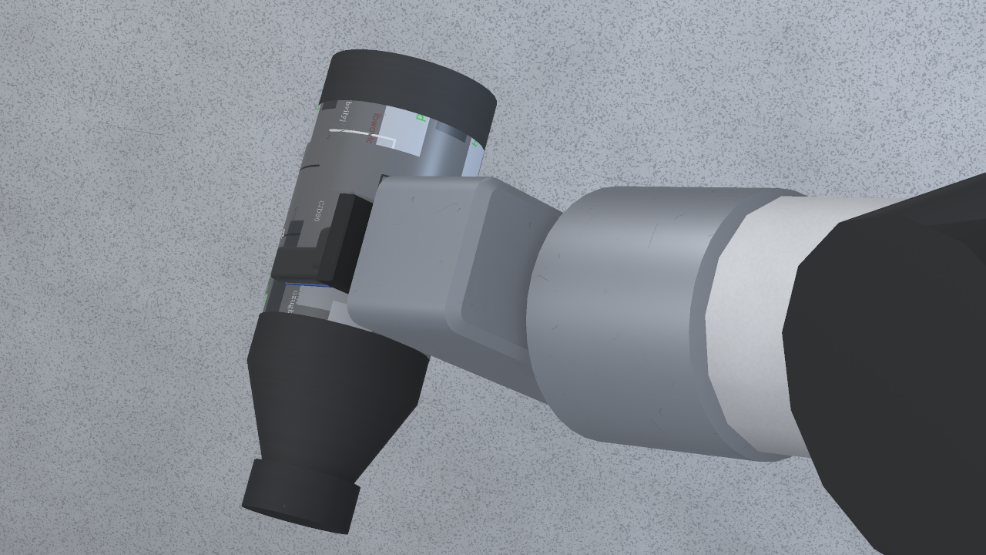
### Camera distance of the surface at (772, 51)?
104.6 cm

### Range to the surface at (524, 85)?
109.4 cm

### Checking: how far is the bottle at (309, 332) from my camera right now?
57.3 cm

### what is distance of the surface at (753, 226) to the camera
47.6 cm

